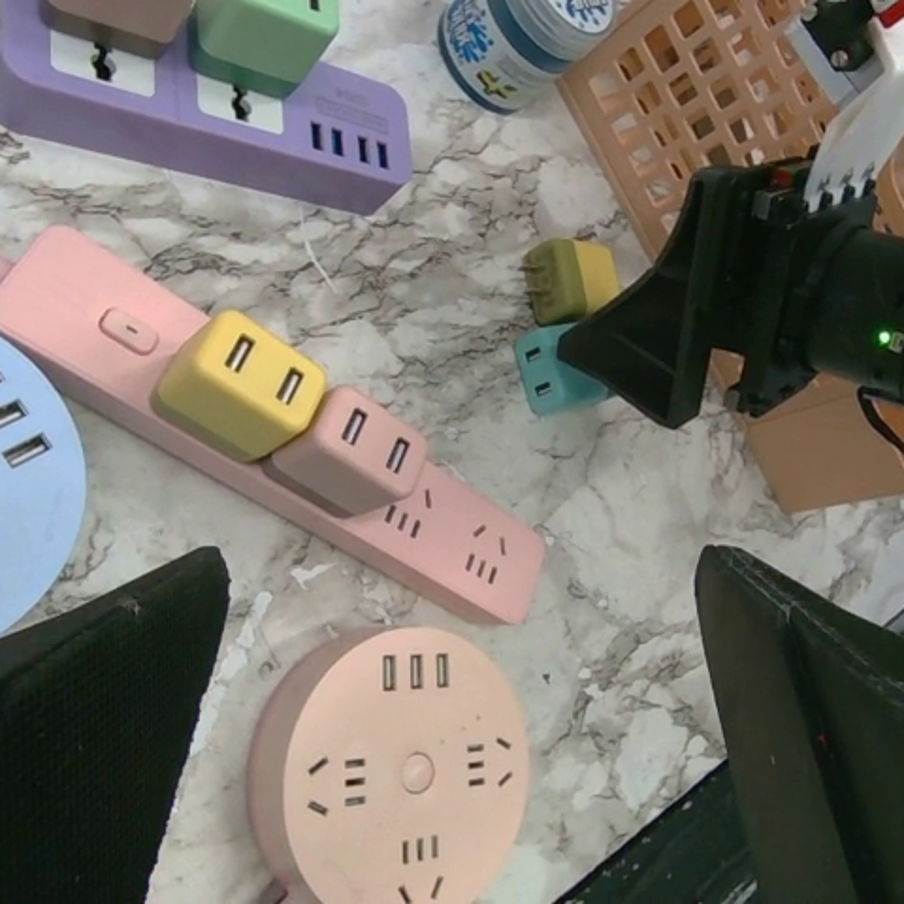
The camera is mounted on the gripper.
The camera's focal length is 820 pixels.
Question: To spot the green adapter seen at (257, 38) near the end of an edge-to-edge sweep of the photo, should the sweep begin at the left or right edge?
Answer: right

Question: Annotating this image, I draw a line starting at the green adapter and ending at the gripper. Does it head left or right?
Answer: right

